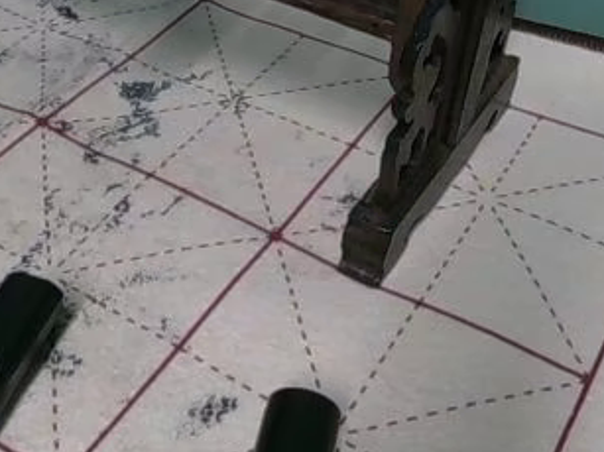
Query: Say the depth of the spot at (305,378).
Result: 20.8 centimeters
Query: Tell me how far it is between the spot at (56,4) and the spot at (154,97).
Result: 8.1 centimeters
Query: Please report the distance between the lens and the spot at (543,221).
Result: 24.9 centimeters
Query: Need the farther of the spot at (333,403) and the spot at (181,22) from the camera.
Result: the spot at (181,22)
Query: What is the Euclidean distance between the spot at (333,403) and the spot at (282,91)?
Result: 14.0 centimeters
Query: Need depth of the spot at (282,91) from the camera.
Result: 29.3 centimeters
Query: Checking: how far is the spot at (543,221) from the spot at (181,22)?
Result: 16.6 centimeters
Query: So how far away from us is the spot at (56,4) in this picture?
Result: 33.1 centimeters
